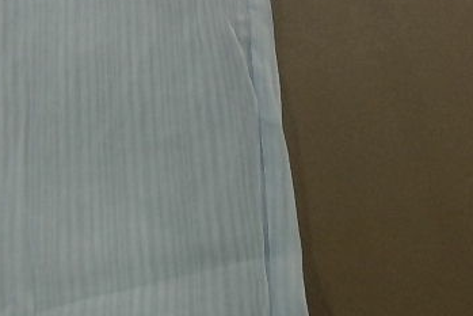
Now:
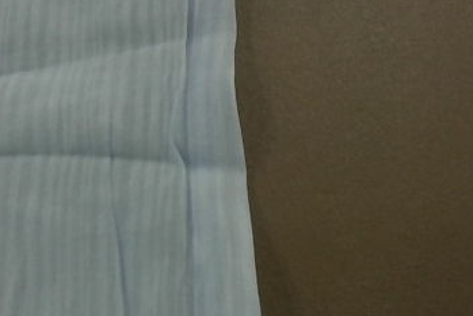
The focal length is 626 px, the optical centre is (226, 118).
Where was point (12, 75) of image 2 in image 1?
[135, 291]
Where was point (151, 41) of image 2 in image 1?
[237, 259]
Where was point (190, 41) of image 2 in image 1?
[268, 260]
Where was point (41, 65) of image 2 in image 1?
[156, 282]
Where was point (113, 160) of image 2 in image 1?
out of view
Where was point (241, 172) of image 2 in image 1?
out of view
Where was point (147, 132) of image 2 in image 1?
out of view
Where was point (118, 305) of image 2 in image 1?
out of view
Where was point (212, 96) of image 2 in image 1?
[290, 309]
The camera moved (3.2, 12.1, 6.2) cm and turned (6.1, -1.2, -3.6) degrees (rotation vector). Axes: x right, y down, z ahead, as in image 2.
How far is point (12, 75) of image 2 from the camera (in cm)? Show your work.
Same point in image 1: (135, 291)
Lens distortion: small
Corrected for the turn = (135, 291) rotated by (-6.1, 1.2, 3.6) degrees = (132, 359)
Disparity in y = 359 - 75 = 284 px
Pixels from centre = 359 - 118 = 241 px
Depth = (focal length * move down - pixels from centre * move ahead) / disparity = (626 * 12.1 - 241 * 6.2) / 284 = (7574.6 - 1494.2) / 284 = 6080.4 / 284 = 21.4 cm
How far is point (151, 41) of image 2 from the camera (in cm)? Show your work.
Same point in image 1: (237, 259)
Lens distortion: small
Corrected for the turn = (237, 259) rotated by (-6.1, 1.2, 3.6) degrees = (239, 332)
Disparity in y = 332 - 41 = 291 px
Pixels from centre = 332 - 118 = 214 px
Depth = (focal length * move down - pixels from centre * move ahead) / disparity = (626 * 12.1 - 214 * 6.2) / 291 = (7574.6 - 1326.8) / 291 = 6247.8 / 291 = 21.5 cm
